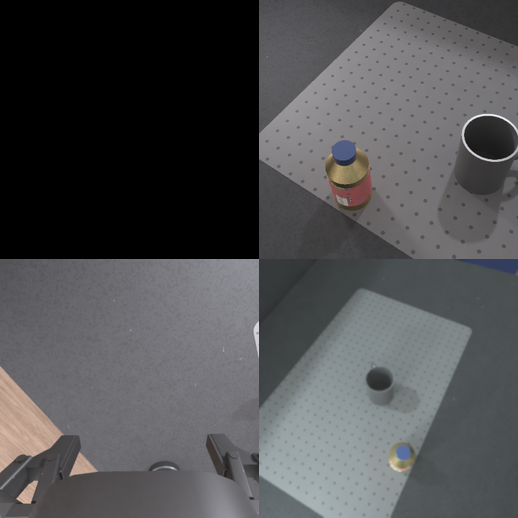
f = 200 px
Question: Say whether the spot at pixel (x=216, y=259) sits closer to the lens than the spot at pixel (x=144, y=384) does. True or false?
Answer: True

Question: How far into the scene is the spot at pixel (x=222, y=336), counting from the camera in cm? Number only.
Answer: 36.9

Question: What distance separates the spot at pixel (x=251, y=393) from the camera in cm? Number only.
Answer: 41.7

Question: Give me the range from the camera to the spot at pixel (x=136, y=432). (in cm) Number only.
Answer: 48.3

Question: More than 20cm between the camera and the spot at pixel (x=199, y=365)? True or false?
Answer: True

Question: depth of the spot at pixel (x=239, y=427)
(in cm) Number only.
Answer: 45.7

